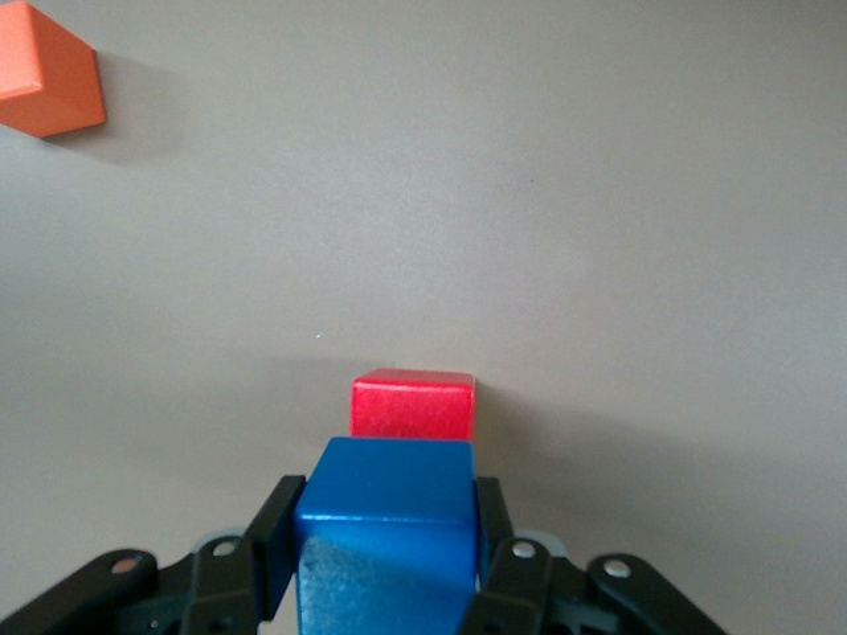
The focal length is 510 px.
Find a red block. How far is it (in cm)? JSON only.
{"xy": [414, 404], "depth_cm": 20.0}
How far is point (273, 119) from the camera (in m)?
0.304
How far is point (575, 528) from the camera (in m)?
0.290
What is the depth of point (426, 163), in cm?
29.5
